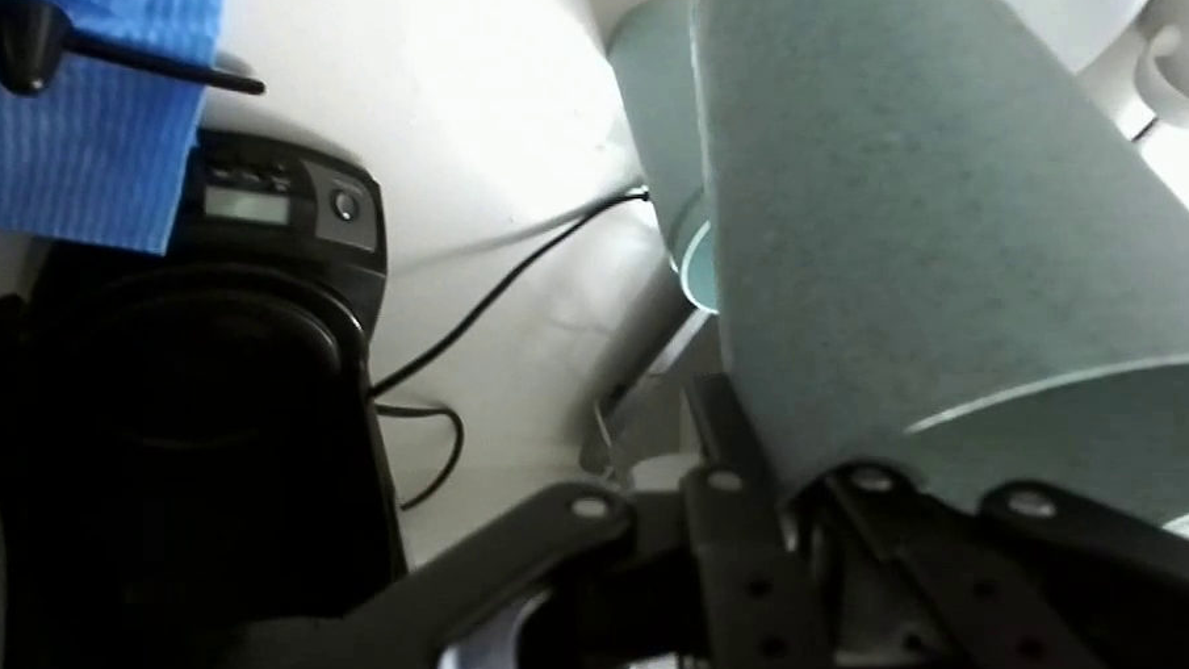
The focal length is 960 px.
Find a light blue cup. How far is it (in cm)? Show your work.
Location: (945, 175)
Edges: (749, 417), (1100, 112)
Size in pixels = √((1100 − 749)² + (417 − 112)²) = 465 px
Physical size ≈ 7.0 cm
Depth = focal length × physical size ÷ size in pixels = 960 × 7.0 ÷ 465 = 14.5 cm
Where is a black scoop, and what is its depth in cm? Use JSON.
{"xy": [21, 45], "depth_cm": 35.1}
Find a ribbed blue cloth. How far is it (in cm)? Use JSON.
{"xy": [51, 157], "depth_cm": 39.6}
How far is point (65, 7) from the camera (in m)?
0.361
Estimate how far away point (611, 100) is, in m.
0.498
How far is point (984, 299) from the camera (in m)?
0.122
